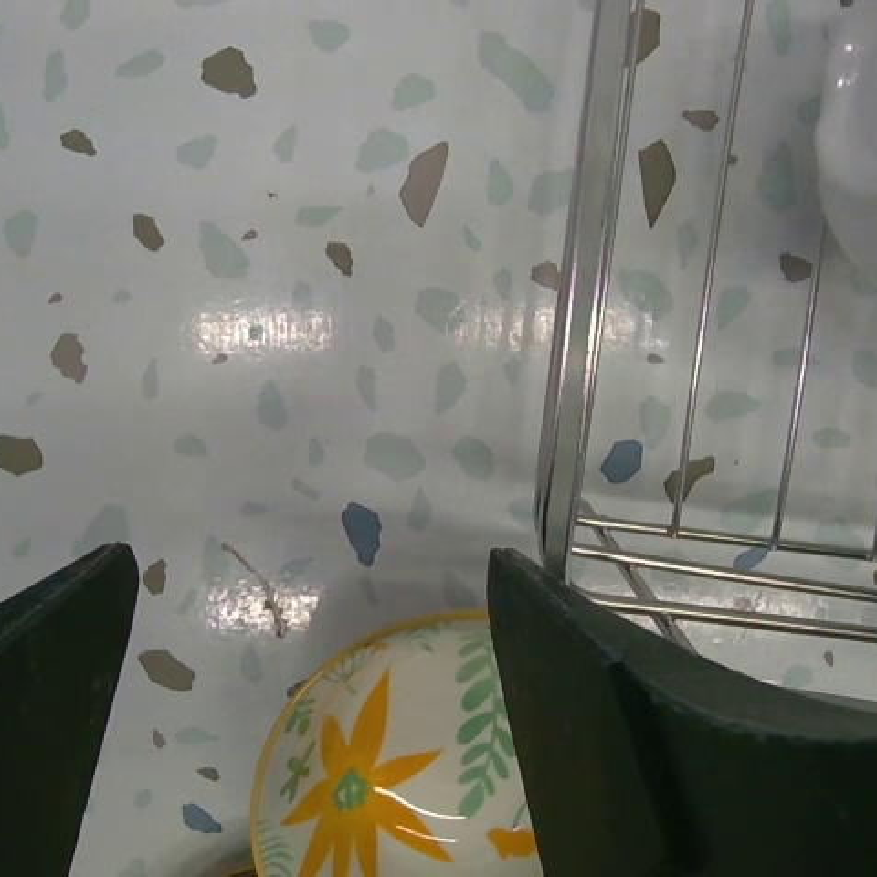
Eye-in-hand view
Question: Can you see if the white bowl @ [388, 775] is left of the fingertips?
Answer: no

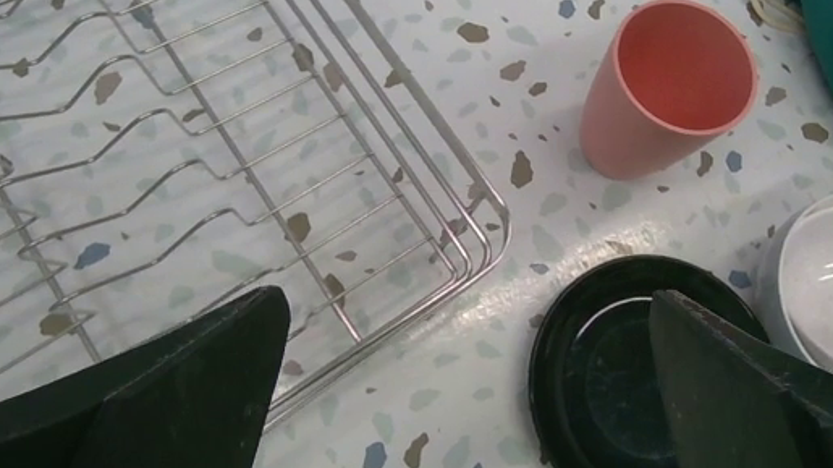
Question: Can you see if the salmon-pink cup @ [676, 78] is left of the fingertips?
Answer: no

